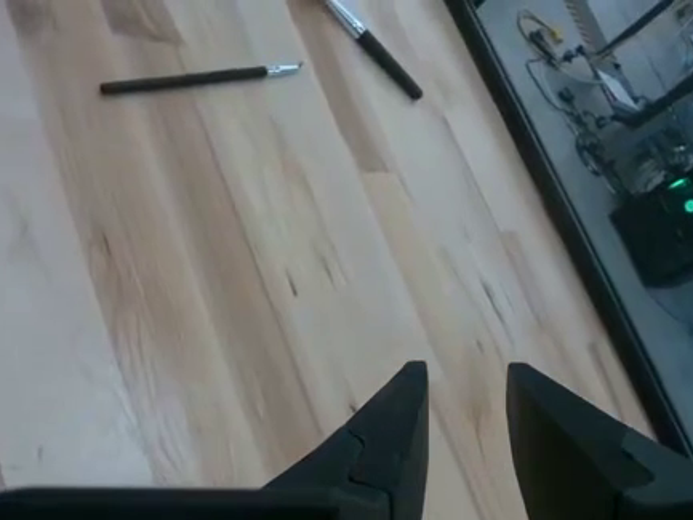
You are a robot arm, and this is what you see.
How far would the fingers have to move in a straight line to touch the black handle at 368,40? (Unit: cm) Digits only. 38.8
